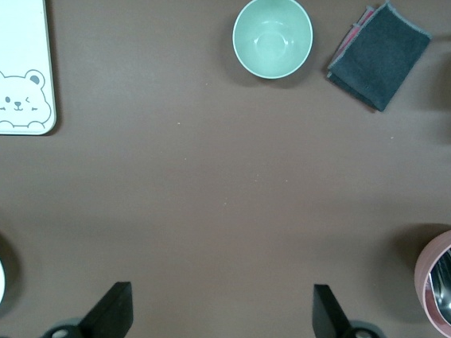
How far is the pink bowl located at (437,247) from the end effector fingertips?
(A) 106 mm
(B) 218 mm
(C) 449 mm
C
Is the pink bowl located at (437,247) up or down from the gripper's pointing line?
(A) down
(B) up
A
